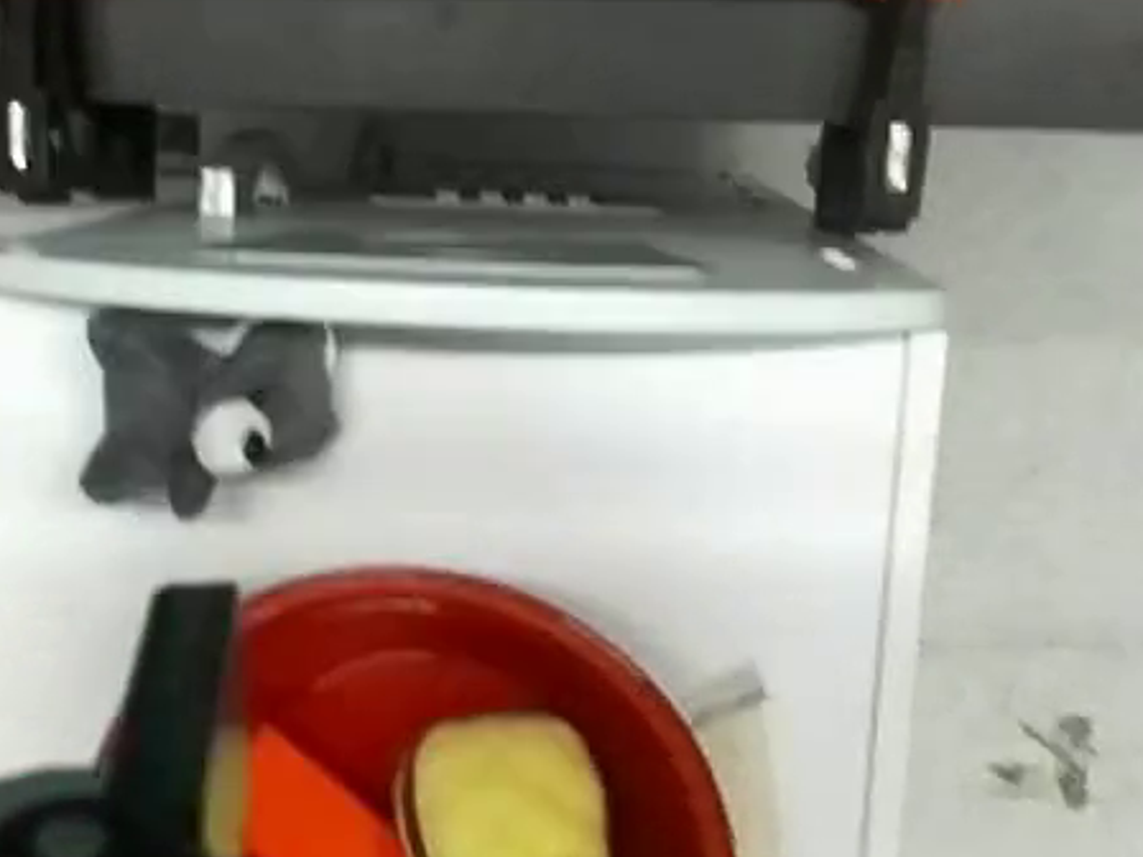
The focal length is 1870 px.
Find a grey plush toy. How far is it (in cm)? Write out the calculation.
Position in the image: (215, 409)
Opposite edges: (105, 412), (337, 421)
Size in the image = sqrt((337 - 105)^2 + (421 - 412)^2) = 232 px
Actual size ≈ 5.8 cm
Distance from the camera = focal length * actual size / size in the image = 1870 * 5.8 / 232 = 46.8 cm
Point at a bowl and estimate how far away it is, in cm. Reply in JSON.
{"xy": [386, 646], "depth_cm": 49.2}
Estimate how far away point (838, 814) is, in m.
0.484
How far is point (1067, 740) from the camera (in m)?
1.296
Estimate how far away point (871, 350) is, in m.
0.459
